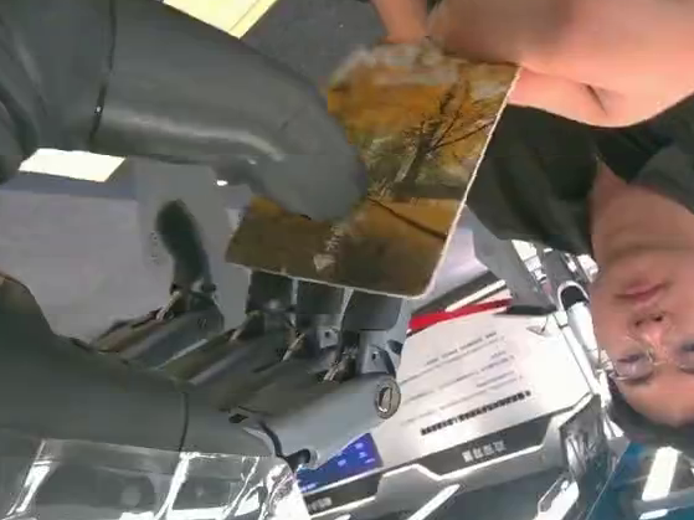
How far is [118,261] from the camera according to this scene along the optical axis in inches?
98.62

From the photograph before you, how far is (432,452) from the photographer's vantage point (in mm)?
7310

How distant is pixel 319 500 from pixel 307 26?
22.901ft

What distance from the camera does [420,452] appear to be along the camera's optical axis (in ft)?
24.263

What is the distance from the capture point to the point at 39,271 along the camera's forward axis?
2315 millimetres

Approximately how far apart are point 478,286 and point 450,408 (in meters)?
1.730

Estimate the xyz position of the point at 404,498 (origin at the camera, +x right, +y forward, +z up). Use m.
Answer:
(0.770, 7.095, -3.217)

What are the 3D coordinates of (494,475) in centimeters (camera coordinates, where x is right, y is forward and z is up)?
(191.0, 678.4, -279.5)

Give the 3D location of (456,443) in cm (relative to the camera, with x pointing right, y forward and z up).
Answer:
(148.7, 718.3, -250.4)

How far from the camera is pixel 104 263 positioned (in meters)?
2.481

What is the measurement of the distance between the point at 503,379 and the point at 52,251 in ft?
19.703

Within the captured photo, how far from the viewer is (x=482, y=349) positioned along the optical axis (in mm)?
7149

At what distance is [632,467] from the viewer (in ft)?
15.578

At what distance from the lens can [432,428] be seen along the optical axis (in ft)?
24.096

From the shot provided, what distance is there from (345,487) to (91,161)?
759.3 cm

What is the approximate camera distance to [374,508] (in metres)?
7.096

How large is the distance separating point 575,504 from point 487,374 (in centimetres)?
291.1

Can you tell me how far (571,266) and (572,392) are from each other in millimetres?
5488
